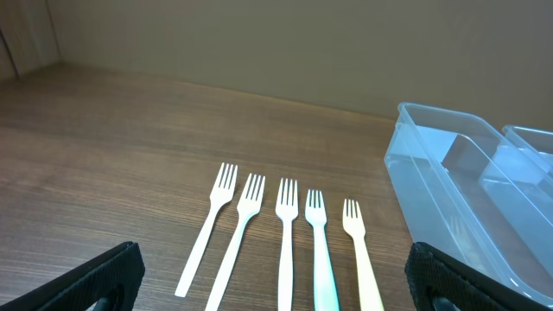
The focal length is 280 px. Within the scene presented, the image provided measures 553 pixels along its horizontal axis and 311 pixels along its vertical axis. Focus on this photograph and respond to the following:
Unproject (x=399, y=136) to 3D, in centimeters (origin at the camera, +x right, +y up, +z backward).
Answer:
(18.3, 2.9, -41.8)

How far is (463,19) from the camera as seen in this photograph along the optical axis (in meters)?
0.50

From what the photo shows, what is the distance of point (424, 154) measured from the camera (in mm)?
326

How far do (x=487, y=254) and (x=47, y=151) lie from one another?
49.5 cm

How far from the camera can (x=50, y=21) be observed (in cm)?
58.0

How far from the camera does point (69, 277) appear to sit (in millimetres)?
67

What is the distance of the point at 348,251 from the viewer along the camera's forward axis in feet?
1.01

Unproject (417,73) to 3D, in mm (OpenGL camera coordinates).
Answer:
(282, 166, -560)

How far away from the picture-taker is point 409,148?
0.38 m

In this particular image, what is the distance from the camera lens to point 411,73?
56.1cm

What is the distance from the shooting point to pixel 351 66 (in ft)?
1.86

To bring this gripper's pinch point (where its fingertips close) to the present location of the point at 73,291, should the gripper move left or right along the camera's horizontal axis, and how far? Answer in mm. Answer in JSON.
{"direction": "left", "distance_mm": 46}

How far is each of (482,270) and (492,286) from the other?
191mm

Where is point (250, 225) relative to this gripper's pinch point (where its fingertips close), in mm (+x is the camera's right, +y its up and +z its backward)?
(-30, -44, -221)

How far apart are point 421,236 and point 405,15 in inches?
15.75

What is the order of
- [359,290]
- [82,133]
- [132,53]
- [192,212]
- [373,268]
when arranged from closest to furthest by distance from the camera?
[359,290]
[373,268]
[192,212]
[82,133]
[132,53]

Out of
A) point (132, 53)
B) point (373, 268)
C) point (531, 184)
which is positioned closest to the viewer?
point (373, 268)

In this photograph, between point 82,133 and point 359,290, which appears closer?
point 359,290

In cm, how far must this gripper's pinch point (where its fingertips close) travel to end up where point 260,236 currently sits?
21.9

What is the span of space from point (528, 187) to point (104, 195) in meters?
0.54

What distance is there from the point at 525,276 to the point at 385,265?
0.550 feet

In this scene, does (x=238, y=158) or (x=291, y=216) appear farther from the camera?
(x=238, y=158)

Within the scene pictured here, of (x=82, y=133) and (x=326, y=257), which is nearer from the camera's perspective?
(x=326, y=257)

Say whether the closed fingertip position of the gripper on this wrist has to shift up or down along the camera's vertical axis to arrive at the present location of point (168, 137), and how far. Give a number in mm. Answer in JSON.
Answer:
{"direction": "up", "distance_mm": 63}

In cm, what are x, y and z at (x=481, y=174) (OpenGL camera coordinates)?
(32.4, -2.9, -44.0)

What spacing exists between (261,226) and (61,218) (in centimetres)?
20.8

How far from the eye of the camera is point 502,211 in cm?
40.2
